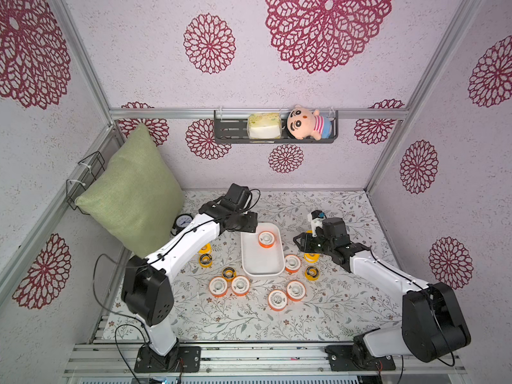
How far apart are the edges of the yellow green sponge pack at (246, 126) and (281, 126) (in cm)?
13.6
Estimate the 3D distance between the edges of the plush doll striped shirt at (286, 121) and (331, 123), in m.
0.17
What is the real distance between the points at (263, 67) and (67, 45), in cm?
63.1
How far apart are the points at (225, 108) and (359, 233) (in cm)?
78.9
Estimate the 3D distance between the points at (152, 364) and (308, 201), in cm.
92.0
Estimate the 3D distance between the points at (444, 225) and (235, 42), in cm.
93.3
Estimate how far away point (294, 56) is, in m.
0.82
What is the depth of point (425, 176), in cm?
90.4
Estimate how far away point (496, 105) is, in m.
0.64
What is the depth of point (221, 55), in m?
0.81
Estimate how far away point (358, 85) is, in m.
0.90
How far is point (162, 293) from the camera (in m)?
0.46
